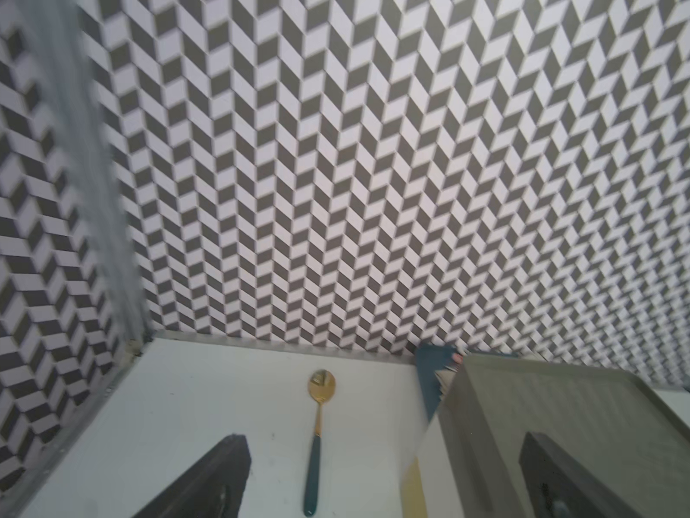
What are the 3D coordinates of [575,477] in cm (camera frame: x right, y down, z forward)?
(5.4, 4.8, 6.0)

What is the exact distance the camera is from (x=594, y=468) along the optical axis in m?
0.180

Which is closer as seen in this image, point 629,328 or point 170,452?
point 170,452

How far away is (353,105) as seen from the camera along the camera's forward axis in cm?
37.1

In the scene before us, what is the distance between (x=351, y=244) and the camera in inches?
17.88

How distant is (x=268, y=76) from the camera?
36.0cm

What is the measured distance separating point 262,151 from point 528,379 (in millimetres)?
385

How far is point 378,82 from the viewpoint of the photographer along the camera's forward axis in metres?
0.359

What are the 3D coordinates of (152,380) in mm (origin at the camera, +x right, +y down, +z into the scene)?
(-274, 165, 433)

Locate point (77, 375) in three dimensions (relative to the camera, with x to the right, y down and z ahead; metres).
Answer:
(-0.359, 0.149, 0.418)

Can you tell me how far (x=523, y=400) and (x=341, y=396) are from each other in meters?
0.292

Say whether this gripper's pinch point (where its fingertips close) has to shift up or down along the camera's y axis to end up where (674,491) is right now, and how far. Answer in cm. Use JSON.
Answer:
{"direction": "down", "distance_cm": 9.8}

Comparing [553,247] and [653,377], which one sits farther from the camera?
[653,377]

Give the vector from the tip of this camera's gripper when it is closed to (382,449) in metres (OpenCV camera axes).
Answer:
(0.044, 0.194, 0.296)

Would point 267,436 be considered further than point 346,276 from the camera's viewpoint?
No

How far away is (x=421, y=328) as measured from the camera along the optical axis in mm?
531

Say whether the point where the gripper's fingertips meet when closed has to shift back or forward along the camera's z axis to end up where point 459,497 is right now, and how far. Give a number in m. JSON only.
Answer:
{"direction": "forward", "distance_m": 0.130}

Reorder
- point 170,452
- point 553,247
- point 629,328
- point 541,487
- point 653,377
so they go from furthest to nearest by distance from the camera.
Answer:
point 653,377 → point 629,328 → point 553,247 → point 170,452 → point 541,487

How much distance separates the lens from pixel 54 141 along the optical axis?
35.6 centimetres

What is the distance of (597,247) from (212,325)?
0.674m

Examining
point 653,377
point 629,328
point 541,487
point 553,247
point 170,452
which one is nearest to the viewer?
point 541,487

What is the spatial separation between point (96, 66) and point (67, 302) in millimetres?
263

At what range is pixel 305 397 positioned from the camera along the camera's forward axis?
440 mm

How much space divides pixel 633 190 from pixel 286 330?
0.605 m

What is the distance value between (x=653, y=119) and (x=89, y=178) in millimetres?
744

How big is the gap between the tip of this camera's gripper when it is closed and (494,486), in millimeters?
159

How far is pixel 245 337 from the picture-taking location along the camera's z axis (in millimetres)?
530
